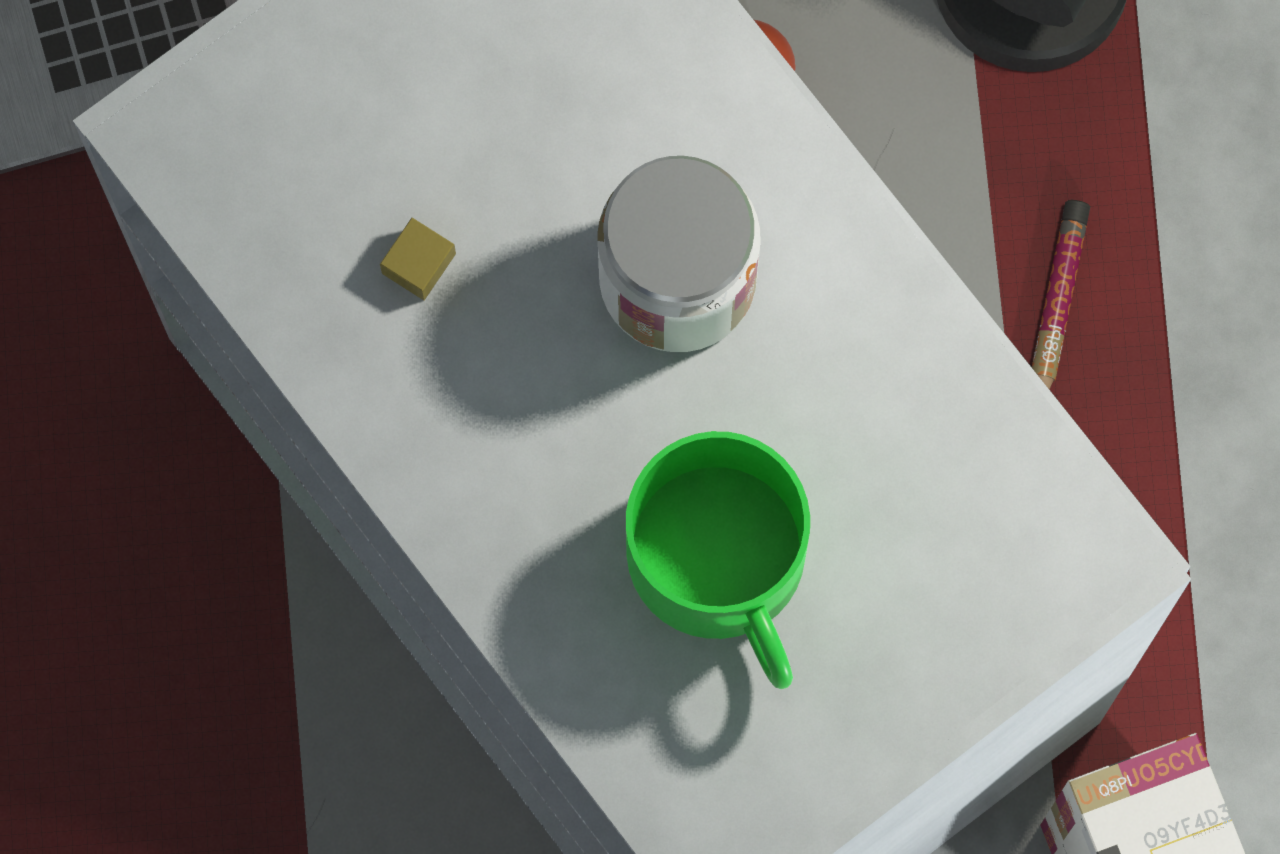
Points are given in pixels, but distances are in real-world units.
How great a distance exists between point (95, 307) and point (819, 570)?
67.8cm

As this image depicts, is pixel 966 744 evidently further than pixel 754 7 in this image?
No

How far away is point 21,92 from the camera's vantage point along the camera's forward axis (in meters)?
2.87

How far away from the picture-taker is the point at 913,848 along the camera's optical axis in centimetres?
265.4

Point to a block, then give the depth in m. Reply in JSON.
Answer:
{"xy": [418, 258], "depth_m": 2.340}

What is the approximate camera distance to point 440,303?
235.8 centimetres

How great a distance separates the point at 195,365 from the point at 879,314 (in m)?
0.61

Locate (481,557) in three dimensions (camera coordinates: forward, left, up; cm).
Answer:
(233.2, 7.6, -6.3)

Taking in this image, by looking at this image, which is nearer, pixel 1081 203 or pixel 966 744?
pixel 966 744

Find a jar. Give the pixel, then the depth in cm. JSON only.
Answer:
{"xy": [678, 254], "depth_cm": 225.8}

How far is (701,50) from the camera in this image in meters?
2.38

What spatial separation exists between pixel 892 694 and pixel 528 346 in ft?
0.80

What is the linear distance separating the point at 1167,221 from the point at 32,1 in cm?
96.7

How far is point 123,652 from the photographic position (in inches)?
110.80

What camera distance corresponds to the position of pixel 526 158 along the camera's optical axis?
237.2 cm

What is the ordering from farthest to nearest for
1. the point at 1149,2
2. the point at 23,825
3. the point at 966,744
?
the point at 1149,2 → the point at 23,825 → the point at 966,744

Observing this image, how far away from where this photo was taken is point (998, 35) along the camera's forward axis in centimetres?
285.1

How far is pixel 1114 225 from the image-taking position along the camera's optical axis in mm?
2864

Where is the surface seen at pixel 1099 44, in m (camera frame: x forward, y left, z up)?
(2.878, -0.272, 0.227)
